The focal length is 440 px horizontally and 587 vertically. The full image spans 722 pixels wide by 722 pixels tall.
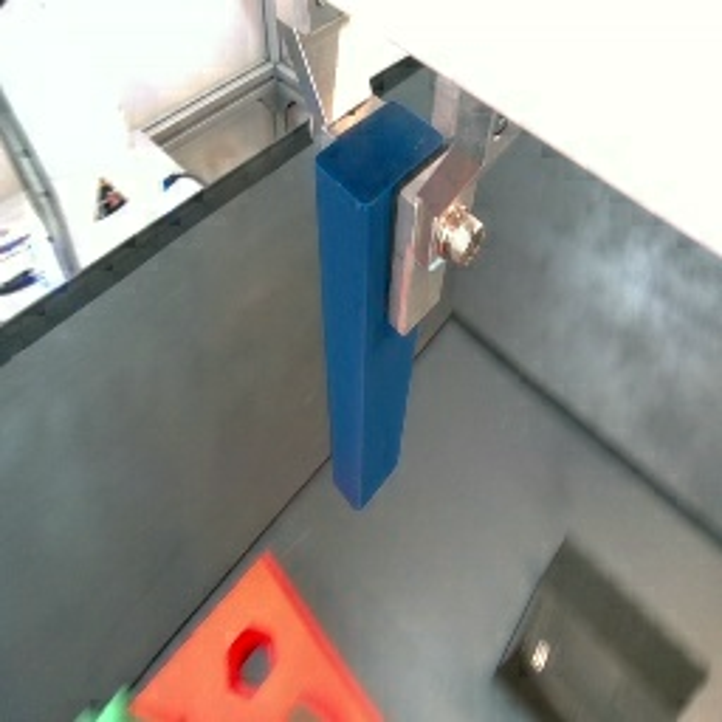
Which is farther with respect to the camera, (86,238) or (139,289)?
(86,238)

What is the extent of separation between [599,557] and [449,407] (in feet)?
0.586

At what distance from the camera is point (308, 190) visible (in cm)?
43.3

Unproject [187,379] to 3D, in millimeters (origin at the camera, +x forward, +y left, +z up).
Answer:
(374, 140, -10)

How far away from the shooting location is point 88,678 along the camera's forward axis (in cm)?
33.6

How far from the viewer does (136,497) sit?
35.3 cm

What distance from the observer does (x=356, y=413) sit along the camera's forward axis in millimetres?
180

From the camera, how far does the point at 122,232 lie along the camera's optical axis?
47.9cm

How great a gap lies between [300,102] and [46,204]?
0.594 m

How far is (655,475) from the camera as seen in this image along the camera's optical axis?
0.443 metres

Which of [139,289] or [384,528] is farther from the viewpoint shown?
[384,528]

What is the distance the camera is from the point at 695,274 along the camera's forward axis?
0.430 m

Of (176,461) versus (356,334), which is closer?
(356,334)

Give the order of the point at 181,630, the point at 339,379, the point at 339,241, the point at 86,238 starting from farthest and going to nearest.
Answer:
the point at 86,238 > the point at 181,630 > the point at 339,379 > the point at 339,241

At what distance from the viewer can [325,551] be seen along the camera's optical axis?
0.414 m

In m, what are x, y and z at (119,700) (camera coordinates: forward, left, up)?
(0.224, 0.119, -0.129)

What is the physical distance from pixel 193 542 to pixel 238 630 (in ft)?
0.252

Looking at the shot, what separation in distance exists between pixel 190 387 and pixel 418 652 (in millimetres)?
258

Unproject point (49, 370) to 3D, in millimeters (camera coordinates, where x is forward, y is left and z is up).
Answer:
(320, 222, -4)

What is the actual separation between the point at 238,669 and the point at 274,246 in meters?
0.275

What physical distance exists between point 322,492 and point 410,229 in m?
0.348

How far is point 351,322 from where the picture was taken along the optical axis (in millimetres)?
150

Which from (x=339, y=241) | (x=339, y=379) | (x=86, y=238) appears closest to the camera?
(x=339, y=241)
